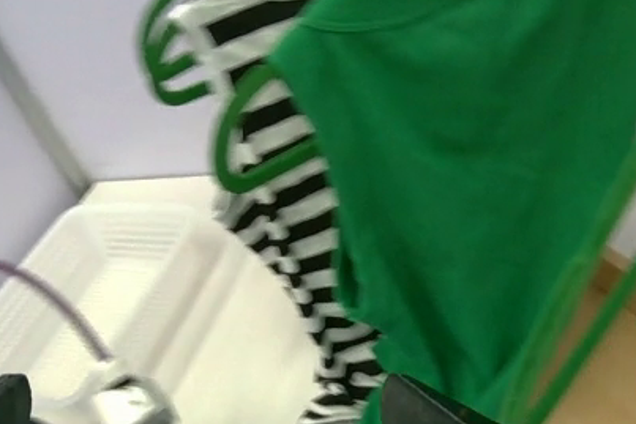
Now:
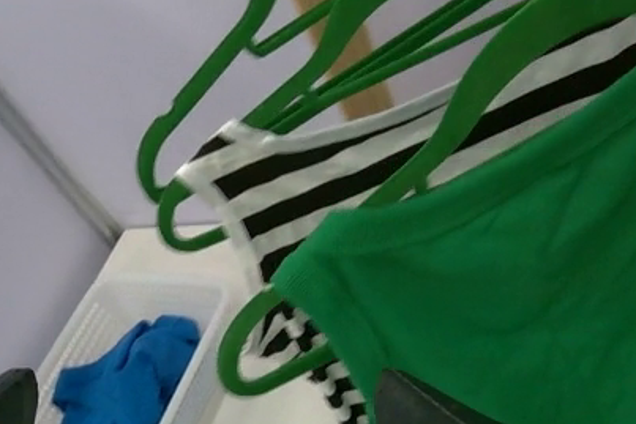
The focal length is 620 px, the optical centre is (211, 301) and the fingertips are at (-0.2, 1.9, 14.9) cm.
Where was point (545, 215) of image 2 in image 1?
[497, 17]
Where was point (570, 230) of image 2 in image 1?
[516, 37]
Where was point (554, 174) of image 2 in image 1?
out of view
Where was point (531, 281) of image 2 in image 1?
[484, 91]
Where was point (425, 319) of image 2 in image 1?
[397, 116]
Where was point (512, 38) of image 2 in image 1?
out of view
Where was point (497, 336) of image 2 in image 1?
[454, 153]
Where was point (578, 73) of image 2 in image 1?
out of view
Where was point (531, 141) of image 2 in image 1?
out of view
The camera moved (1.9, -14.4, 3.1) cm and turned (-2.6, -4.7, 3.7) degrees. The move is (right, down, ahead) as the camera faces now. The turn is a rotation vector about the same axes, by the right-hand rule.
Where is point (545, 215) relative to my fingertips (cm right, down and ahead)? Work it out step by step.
In image 1: (497, 17)
Lens distortion: small
Without the rotation = (497, 17) rotated by (2.6, 4.7, -3.7) degrees = (547, -52)
Parallax in y = -52 - 215 = -267 px
Pixels from centre = -52 - 301 = -353 px
Depth = (focal length × move down - pixels from centre × move ahead) / parallax = (620 × (-14.4) - (-353) × 3.1) / (-267) = (-8928 - (-1094.3)) / (-267) = -7833.7 / (-267) = 29.3 cm
Right of the camera ≈ 15.9 cm
Down from the camera ≈ -4.1 cm
From the fingertips = (right, down, depth) - fingertips = (15.9, -4.1, 29.3) - (-0.2, 1.9, 14.9) = (16.1, -6.0, 14.4) cm
Between the fingers? no
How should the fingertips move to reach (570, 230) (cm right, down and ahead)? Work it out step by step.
In image 1: (516, 37)
Lens distortion: small
Without the rotation = (516, 37) rotated by (2.6, 4.7, -3.7) degrees = (569, -32)
Parallax in y = -32 - 230 = -262 px
Pixels from centre = -32 - 301 = -333 px
Depth = (focal length × move down - pixels from centre × move ahead) / parallax = (620 × (-14.4) - (-333) × 3.1) / (-262) = (-8928 - (-1032.3)) / (-262) = -7895.7 / (-262) = 30.1 cm
Right of the camera ≈ 17.6 cm
Down from the camera ≈ -3.5 cm
From the fingertips = (right, down, depth) - fingertips = (17.6, -3.5, 30.1) - (-0.2, 1.9, 14.9) = (17.8, -5.4, 15.2) cm
Between the fingers? no
